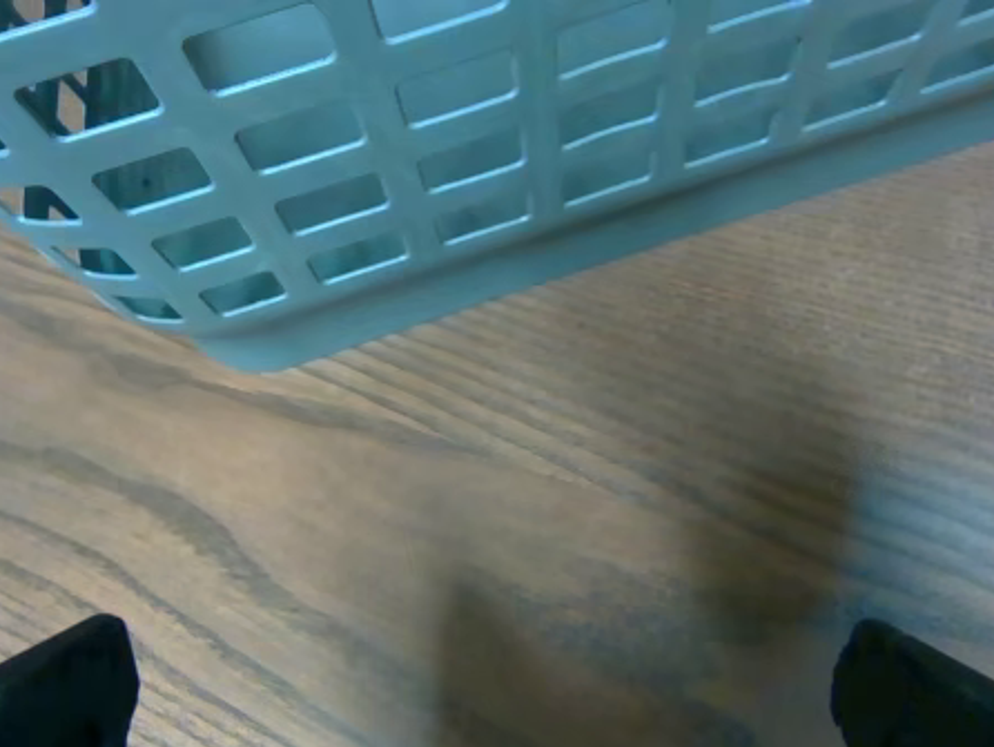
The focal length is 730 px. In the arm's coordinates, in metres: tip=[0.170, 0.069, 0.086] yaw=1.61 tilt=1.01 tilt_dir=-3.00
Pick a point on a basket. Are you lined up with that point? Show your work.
Basket: at (308, 170)
Where the gripper would land, going straight down: (534, 744)
Offset right in the image: about -0.040 m
Offset up in the image: about 0.109 m
Image right, in the arm's axes = (cos(yaw), sin(yaw)) = (cos(1.61), sin(1.61)) = (-0.039, 0.999)
Image up, in the arm's axes = (-sin(yaw), cos(yaw)) = (-0.999, -0.039)
Move = offset right * image right + offset up * image up = -0.040 * (-0.039, 0.999) + 0.109 * (-0.999, -0.039) = (-0.107, -0.044) m
New position = tip + move = (0.170, 0.069) + (-0.107, -0.044) = (0.063, 0.025) m
Length of the move = sqrt((-0.107)^2 + (-0.044)^2) = 0.116 m
Lined up (within 0.02 m)? 0.116 >= 0.02, so no
